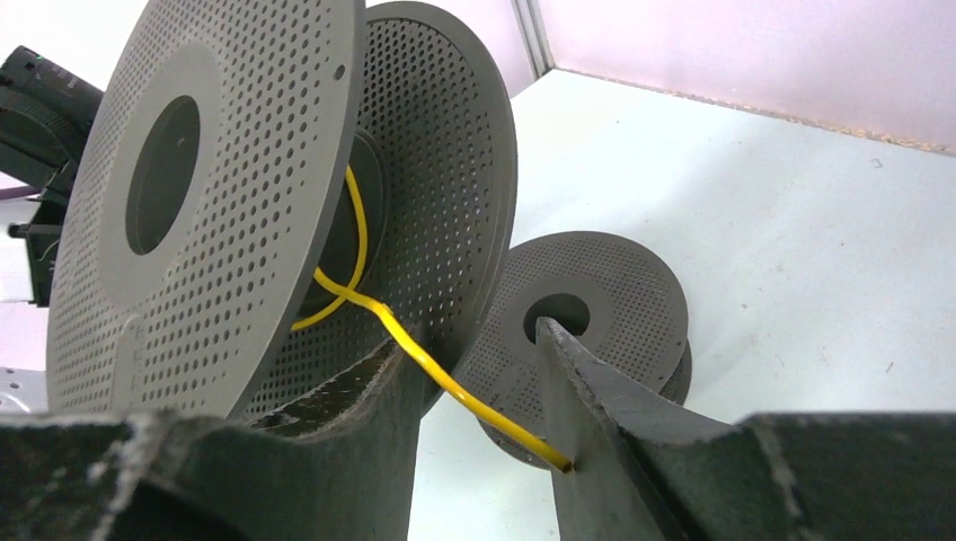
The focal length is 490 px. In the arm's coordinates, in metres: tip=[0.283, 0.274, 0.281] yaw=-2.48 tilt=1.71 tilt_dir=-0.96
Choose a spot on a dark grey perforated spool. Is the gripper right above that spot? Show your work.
Dark grey perforated spool: pixel (585, 278)
Going straight down, the gripper lands at: (480, 328)
Error right in the image ≈ 0.026 m
Error up in the image ≈ 0.199 m
Image right, in the arm's axes = (cos(yaw), sin(yaw)) = (cos(-2.48), sin(-2.48)) = (-0.789, -0.614)
Image up, in the arm's axes = (-sin(yaw), cos(yaw)) = (0.614, -0.789)
Move = error right · image right + error up · image up = 0.026 · (-0.789, -0.614) + 0.199 · (0.614, -0.789) = (0.102, -0.173) m
Goal = tip + move = (0.283, 0.274) + (0.102, -0.173) = (0.385, 0.101) m
Length of the move = √(0.102² + (-0.173)²) = 0.201 m
Lined up (within 0.02 m)? 0.201 ≥ 0.02, so no
